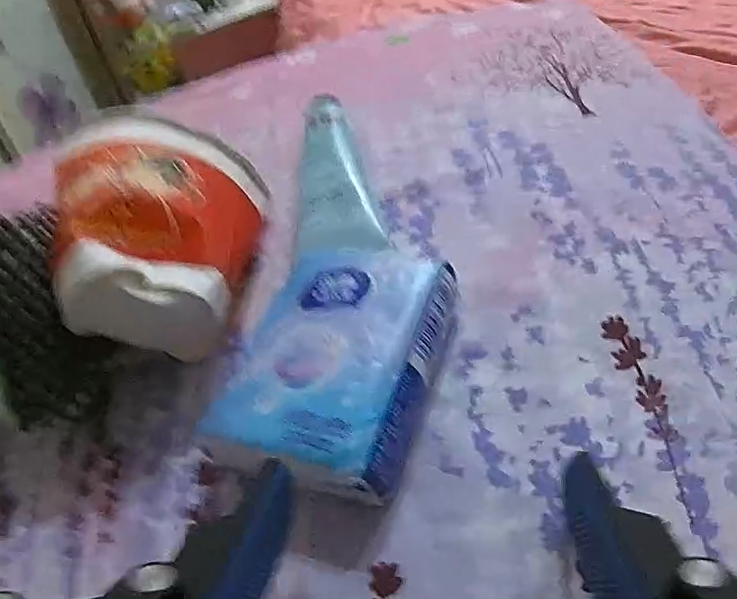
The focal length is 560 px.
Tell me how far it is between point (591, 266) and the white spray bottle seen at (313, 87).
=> This photo doesn't show any white spray bottle.
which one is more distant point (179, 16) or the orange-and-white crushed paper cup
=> Point (179, 16) is more distant.
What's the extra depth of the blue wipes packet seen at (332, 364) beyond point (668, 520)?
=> Just about 3.3 centimetres.
